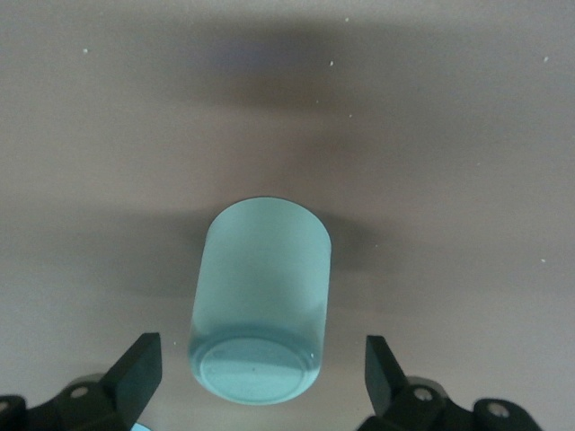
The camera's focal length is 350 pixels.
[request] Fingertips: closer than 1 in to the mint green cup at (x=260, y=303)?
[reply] Nope
